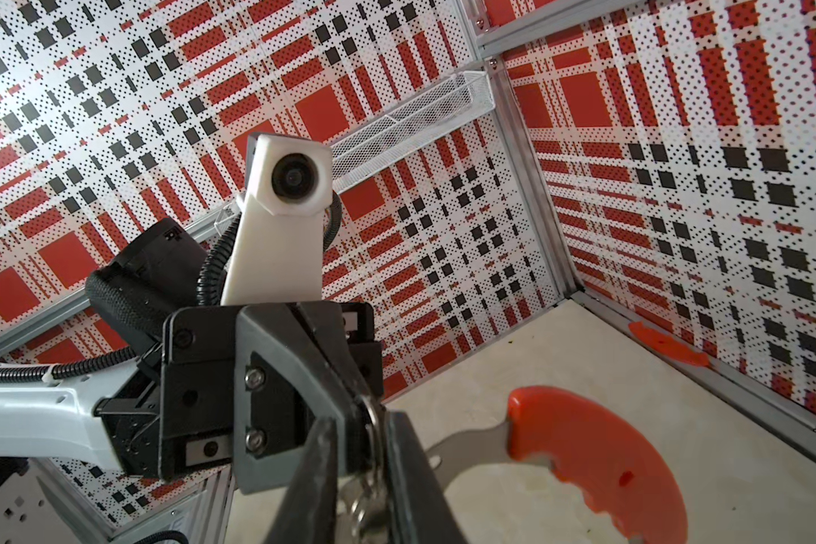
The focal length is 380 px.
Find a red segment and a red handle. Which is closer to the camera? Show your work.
Red segment: pixel (68, 258), depth ≈ 63.5 cm
Red handle: pixel (604, 456), depth ≈ 12.5 cm
Compare the depths: 12.5 < 63.5
Answer: red handle
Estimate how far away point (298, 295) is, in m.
0.193
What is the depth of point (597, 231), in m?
0.624
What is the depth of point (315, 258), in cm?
19.2
